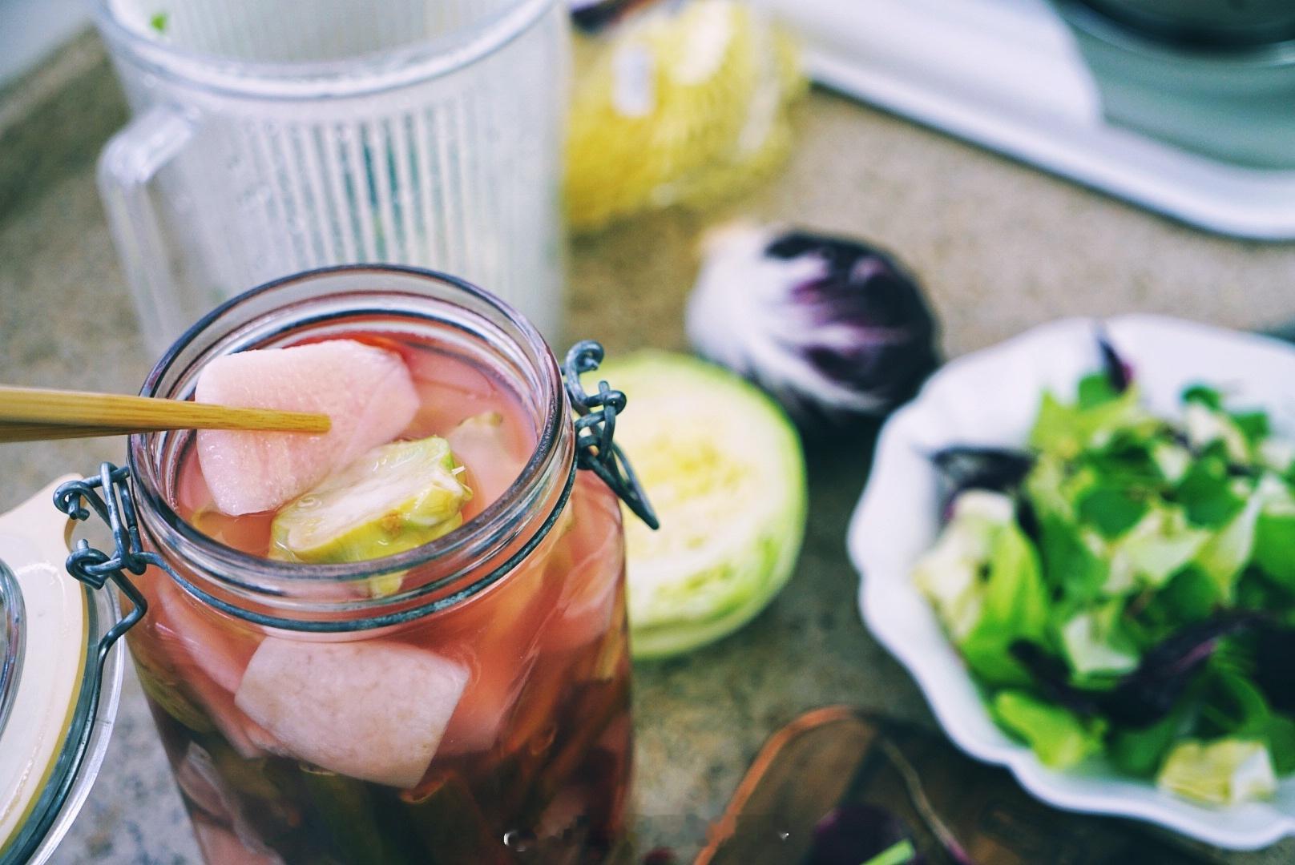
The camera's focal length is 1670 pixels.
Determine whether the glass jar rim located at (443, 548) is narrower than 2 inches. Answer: No.
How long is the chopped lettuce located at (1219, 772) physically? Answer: Best guess, 1.4 inches.
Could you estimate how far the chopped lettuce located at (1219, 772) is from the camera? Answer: 20.3 inches, roughly.
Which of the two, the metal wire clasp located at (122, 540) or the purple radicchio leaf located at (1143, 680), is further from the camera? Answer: I'd go with the purple radicchio leaf.
